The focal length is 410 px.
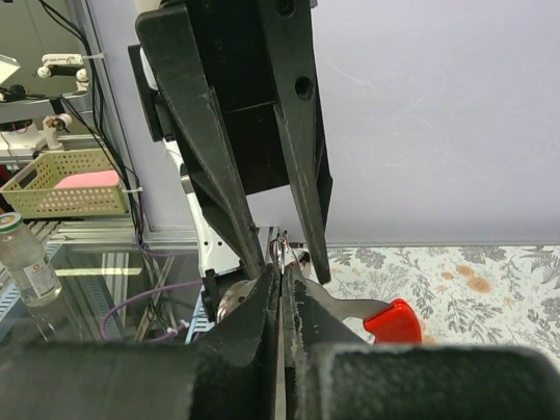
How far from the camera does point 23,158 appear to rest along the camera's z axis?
1.241m

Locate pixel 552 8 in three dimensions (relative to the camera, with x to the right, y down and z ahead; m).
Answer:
(0.429, -0.317, 0.637)

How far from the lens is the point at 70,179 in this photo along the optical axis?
1081 mm

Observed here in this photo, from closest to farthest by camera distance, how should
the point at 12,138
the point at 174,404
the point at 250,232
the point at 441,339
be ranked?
the point at 174,404
the point at 250,232
the point at 441,339
the point at 12,138

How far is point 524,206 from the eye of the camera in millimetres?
824

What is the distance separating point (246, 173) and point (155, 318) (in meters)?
0.553

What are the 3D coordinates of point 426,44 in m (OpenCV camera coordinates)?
(0.244, -0.276, 0.677)

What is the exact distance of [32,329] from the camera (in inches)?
26.88

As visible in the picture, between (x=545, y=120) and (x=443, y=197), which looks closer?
(x=545, y=120)

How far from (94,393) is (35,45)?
2552mm

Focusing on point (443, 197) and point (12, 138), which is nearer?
point (443, 197)

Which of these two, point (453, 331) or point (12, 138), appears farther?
point (12, 138)

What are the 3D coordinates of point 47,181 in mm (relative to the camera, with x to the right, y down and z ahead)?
(-619, -76, 1084)

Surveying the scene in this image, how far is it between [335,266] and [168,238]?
1.191ft

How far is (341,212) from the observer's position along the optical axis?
2.825ft

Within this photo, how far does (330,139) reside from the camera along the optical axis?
30.59 inches

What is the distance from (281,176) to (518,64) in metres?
0.655

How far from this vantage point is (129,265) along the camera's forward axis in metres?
0.819

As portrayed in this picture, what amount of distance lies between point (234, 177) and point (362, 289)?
0.593 metres

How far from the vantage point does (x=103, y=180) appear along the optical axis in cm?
98.1

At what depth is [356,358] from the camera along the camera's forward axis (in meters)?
0.033

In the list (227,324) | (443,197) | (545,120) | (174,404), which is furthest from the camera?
(443,197)

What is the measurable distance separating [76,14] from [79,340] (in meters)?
0.529
